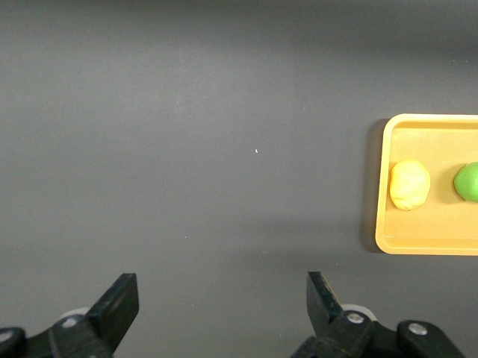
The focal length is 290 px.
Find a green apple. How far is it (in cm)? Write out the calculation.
Location: (467, 175)
Edges: (466, 165), (466, 199)
Size in the image = 199 - 165 = 34 px
Actual size ~ 6.4 cm
Distance = focal length * actual size / size in the image = 290 * 6.4 / 34 = 54.6 cm
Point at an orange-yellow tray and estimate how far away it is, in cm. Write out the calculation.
Location: (442, 141)
Edges: (426, 115), (426, 253)
Size in the image = 253 - 115 = 138 px
Actual size ~ 26.3 cm
Distance = focal length * actual size / size in the image = 290 * 26.3 / 138 = 55.3 cm
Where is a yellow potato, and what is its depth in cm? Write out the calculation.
Location: (411, 177)
Edges: (410, 159), (410, 209)
Size in the image = 209 - 159 = 50 px
Actual size ~ 9.1 cm
Distance = focal length * actual size / size in the image = 290 * 9.1 / 50 = 52.8 cm
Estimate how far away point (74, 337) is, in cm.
9.6
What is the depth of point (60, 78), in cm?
54.4
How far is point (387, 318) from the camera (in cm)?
60.1
